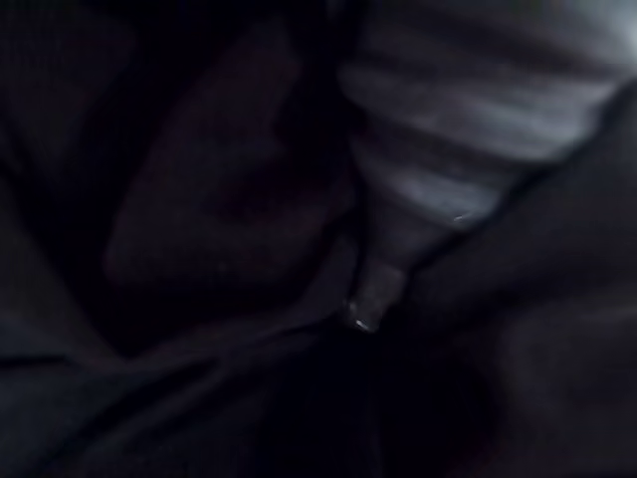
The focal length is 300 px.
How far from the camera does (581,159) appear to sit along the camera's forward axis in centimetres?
5.1

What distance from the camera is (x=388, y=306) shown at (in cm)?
6.9

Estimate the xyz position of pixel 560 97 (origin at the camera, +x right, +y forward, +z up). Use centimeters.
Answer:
(5.9, 7.5, 3.8)

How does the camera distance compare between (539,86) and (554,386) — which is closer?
(554,386)

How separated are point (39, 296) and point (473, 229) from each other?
9.4 cm

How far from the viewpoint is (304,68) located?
0.216 ft

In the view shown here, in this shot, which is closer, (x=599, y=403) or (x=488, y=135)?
(x=599, y=403)

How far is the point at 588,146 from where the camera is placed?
0.050 m

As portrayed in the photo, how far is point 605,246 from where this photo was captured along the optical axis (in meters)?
0.048

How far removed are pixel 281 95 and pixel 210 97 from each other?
0.015 m

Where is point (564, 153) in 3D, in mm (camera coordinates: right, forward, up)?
(41, 52, 16)

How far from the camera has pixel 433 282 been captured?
6.2cm

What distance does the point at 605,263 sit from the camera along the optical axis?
4.9cm

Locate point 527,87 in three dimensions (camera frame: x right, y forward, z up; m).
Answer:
(0.047, 0.070, 0.037)

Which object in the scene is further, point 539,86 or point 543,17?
point 539,86

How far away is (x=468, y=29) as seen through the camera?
45 mm

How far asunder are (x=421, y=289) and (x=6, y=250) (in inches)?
3.60

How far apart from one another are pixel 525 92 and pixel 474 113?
26 mm

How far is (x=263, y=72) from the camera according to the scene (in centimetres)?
6.6

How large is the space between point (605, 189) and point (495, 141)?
1.9cm
